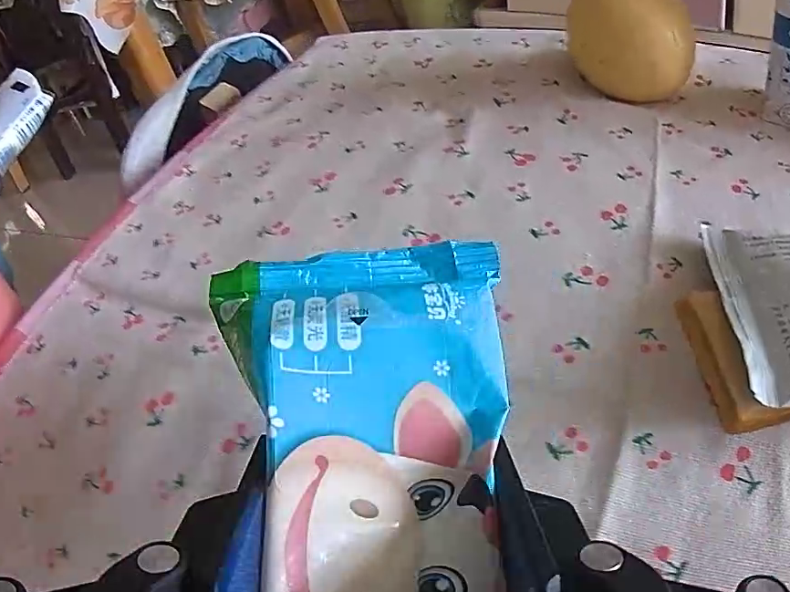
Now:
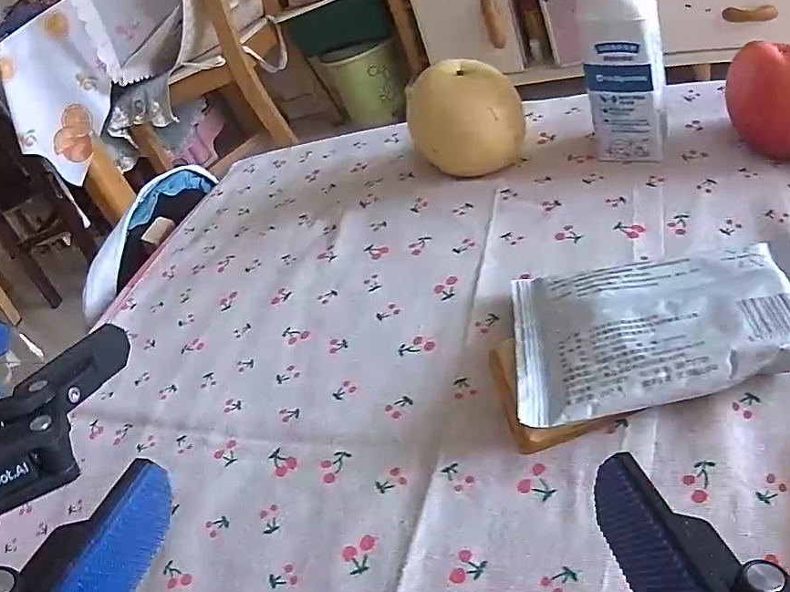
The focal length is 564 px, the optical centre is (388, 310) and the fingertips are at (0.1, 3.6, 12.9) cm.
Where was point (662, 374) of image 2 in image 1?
out of view
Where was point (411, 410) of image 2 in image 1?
[588, 356]
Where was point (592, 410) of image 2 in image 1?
out of view
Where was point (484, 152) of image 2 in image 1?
[652, 76]
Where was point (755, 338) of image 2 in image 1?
out of view
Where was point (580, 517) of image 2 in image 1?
[786, 518]
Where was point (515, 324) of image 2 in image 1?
[715, 276]
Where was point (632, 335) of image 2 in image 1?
out of view
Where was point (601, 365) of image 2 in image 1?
out of view
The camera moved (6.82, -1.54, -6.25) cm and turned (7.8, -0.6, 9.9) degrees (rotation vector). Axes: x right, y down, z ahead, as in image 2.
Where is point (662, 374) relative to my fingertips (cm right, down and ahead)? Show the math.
Match in image 1: out of view, so can't triangulate
Depth by eye: about 18.9 cm
Right of the camera: about 10.1 cm
Down from the camera: about 2.3 cm
From the fingertips = (right, down, depth) - fingertips = (10.1, 2.3, 18.9) - (0.1, 3.6, 12.9) = (10.0, -1.3, 6.0) cm
Is that point where the fingertips would close? no
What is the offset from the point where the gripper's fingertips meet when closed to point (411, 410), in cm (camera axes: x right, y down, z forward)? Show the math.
Match in image 1: (588, 356)
Lens distortion: small
With the camera's turn undone = (588, 356) rotated by (-7.8, 0.6, -9.9) degrees = (610, 398)
Shift in x = 610 - 411 = 199 px
Pixels from centre = 610 - 388 = 222 px
Depth = (focal length * move right - pixels from centre * move ahead) / shift = (564 * 6.82 - 222 * (-6.25)) / 199 = (3846.48 - (-1387.5)) / 199 = 5233.98 / 199 = 26.3 cm
Right of the camera = (x - centre x) * depth / focal length = (411 - 388) * 26.3 / 564 = 1.1 cm
Down from the camera = (y - centre y) * depth / focal length = (410 - 310) * 26.3 / 564 = 4.7 cm
From the fingertips = (right, down, depth) - fingertips = (1.1, 4.7, 26.3) - (0.1, 3.6, 12.9) = (1.0, 1.1, 13.4) cm
Is that point where the fingertips would close? no
